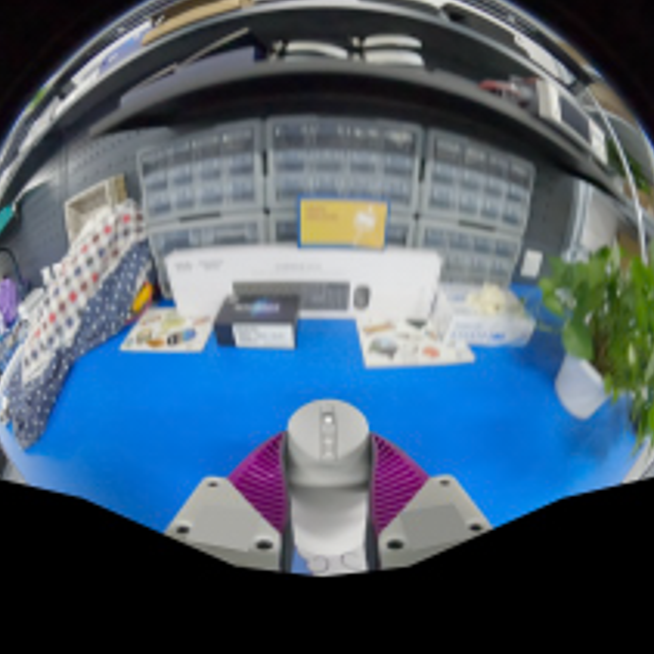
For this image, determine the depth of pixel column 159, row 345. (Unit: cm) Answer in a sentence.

Seen from the camera, pixel column 159, row 345 lies at a depth of 45.4 centimeters.

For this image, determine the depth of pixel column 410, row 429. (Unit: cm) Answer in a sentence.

Seen from the camera, pixel column 410, row 429 lies at a depth of 33.2 centimeters.

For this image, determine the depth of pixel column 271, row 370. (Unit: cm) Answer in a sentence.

Seen from the camera, pixel column 271, row 370 lies at a depth of 41.8 centimeters.

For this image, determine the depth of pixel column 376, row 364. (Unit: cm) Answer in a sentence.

Seen from the camera, pixel column 376, row 364 lies at a depth of 43.0 centimeters.

